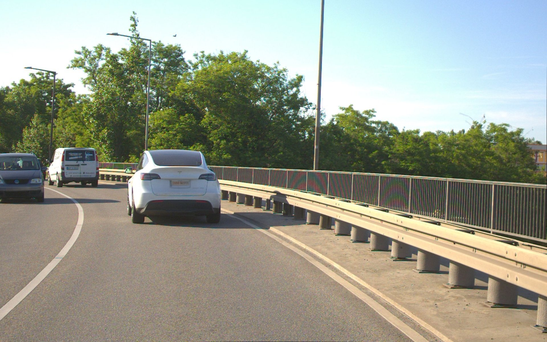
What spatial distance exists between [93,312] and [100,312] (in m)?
0.08

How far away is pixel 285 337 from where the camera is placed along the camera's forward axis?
26.5ft

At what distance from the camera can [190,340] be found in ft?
26.2

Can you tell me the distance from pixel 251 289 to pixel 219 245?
539cm

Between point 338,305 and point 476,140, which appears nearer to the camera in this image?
point 338,305

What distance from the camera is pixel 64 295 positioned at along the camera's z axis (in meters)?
10.4

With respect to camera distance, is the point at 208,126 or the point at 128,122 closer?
the point at 208,126

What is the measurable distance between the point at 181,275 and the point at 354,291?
96.8 inches

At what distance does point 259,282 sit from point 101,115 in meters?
56.0

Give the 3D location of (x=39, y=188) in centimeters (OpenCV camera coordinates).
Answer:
(-760, 69, 3193)

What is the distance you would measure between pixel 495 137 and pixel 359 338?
2581 inches

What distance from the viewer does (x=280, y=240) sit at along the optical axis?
16811 mm

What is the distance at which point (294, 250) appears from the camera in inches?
598

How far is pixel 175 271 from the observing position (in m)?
12.6

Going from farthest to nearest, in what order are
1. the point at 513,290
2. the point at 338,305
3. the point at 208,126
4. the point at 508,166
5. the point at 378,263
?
the point at 508,166, the point at 208,126, the point at 378,263, the point at 338,305, the point at 513,290

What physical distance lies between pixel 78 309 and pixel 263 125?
59.1 m

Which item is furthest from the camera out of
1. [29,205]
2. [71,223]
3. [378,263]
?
[29,205]

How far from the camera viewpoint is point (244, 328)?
28.0 ft

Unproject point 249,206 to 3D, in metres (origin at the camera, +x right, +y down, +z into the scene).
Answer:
(-0.60, 1.05, 26.46)

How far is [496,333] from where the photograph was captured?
26.0 feet

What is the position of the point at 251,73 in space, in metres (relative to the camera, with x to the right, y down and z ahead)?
(-1.30, -5.97, 62.09)

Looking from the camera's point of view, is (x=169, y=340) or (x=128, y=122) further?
(x=128, y=122)

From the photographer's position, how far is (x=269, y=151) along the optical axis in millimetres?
61492
